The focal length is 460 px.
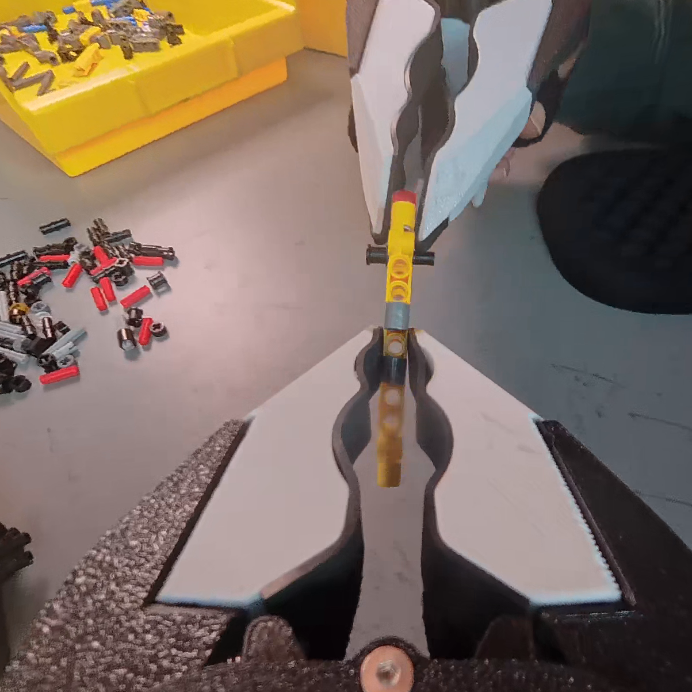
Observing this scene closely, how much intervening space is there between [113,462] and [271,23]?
319 millimetres

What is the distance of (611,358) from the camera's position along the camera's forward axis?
21.3cm

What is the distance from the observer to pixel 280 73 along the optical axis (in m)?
0.402

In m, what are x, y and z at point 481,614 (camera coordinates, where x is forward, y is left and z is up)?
(0.065, -0.021, -0.041)

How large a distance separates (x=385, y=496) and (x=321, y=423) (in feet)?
0.336

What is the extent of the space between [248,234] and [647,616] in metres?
0.278

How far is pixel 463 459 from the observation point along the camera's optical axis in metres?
0.083

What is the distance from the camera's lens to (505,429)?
3.53 inches

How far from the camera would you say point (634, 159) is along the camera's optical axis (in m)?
0.276

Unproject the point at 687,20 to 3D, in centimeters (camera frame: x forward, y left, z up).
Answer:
(24.6, -18.7, 17.5)

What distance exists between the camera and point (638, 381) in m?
0.203

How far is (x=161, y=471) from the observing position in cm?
20.3

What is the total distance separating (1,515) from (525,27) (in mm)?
272

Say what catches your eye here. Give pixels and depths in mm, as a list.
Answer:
- slim yellow beam assembly (399, 271): 144 mm
- grey table (236, 217): 305 mm

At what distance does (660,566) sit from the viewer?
0.198 feet

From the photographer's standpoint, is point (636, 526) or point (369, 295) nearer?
point (636, 526)
